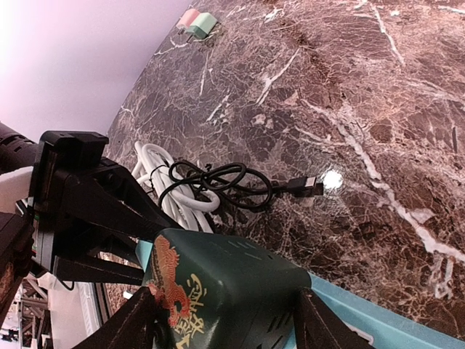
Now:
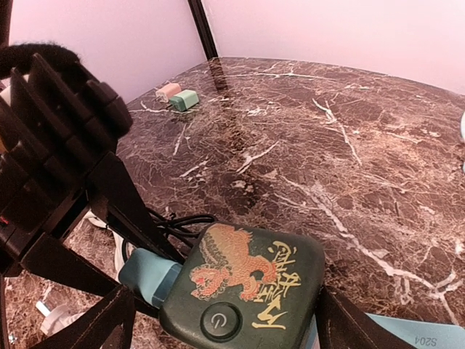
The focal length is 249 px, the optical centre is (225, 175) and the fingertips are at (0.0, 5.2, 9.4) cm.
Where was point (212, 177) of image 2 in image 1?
[234, 115]
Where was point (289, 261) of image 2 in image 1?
[199, 303]
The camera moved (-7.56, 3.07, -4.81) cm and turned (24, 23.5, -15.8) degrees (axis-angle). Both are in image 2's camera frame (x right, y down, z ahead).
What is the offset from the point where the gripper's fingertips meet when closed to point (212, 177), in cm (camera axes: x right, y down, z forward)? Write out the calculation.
Same point in image 1: (234, 115)
Lens distortion: small
Without the rotation = (234, 115) rotated by (-24, -23.5, 15.8) degrees = (130, 211)
Disparity in x = 130 − 212 = -82 px
Pixels from centre = 130 − 225 = -95 px
Depth = (focal length × move right − pixels from centre × move ahead) ÷ disparity = (249 × (-7.56) − (-95) × (-4.81)) ÷ (-82) = (-1882.44 − 456.95) ÷ (-82) = -2339.39 ÷ (-82) = 28.5 cm
Right of the camera = (x − centre x) × depth ÷ focal length = (212 − 225) × 28.5 ÷ 249 = -1.5 cm
Down from the camera = (y − centre y) × depth ÷ focal length = (177 − 175) × 28.5 ÷ 249 = 0.2 cm
From the fingertips = (right, down, depth) − fingertips = (-1.5, 0.2, 28.5) − (0.0, 5.2, 9.4) = (-1.5, -5.0, 19.1) cm
Between the fingers? no
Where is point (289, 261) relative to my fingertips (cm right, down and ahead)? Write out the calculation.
Same point in image 1: (199, 303)
Lens distortion: significant, but it mostly cancels in the depth
Without the rotation = (199, 303) rotated by (-24, -23.5, 15.8) degrees = (-45, 503)
Disparity in x = -45 − 289 = -334 px
Pixels from centre = -45 − 225 = -270 px
Depth = (focal length × move right − pixels from centre × move ahead) ÷ disparity = (249 × (-7.56) − (-270) × (-4.81)) ÷ (-334) = (-1882.44 − 1298.7) ÷ (-334) = -3181.14 ÷ (-334) = 9.5 cm
Right of the camera ≈ 2.6 cm
Down from the camera ≈ 3.5 cm
From the fingertips = (right, down, depth) − fingertips = (2.6, 3.5, 9.5) − (0.0, 5.2, 9.4) = (2.6, -1.7, 0.1) cm
Between the fingers? maybe
